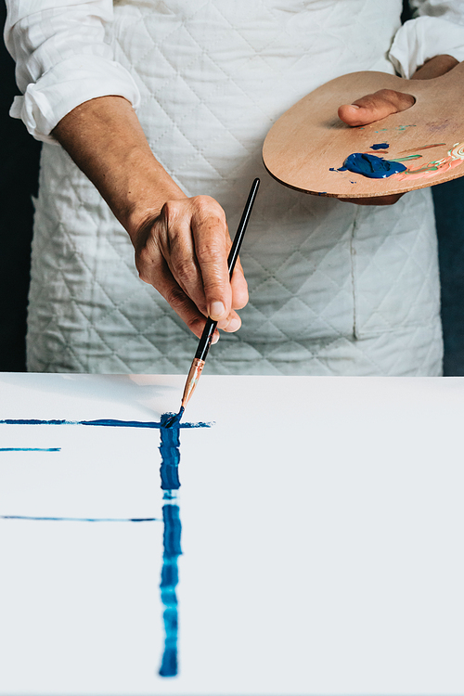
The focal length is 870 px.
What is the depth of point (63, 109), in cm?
72.8
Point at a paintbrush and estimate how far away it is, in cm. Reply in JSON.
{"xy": [211, 322], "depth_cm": 64.9}
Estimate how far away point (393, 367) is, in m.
0.899
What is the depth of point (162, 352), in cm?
87.2
